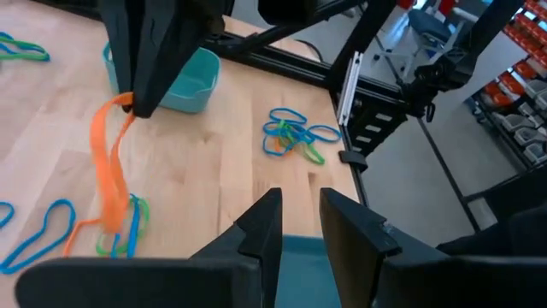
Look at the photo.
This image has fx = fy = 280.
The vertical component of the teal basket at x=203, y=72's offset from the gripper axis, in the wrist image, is 3.0 centimetres up.
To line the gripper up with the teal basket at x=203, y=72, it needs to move 13.4 centimetres to the left.
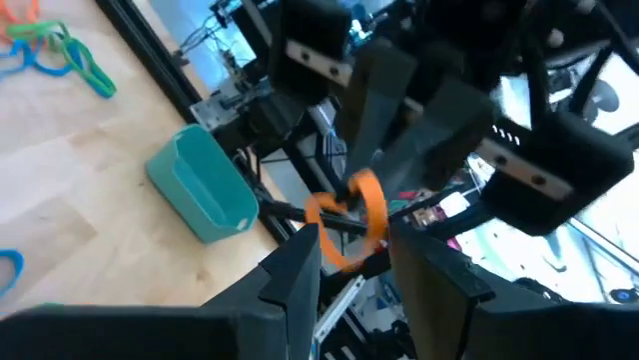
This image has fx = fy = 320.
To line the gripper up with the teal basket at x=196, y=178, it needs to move 20.0 centimetres to the left.
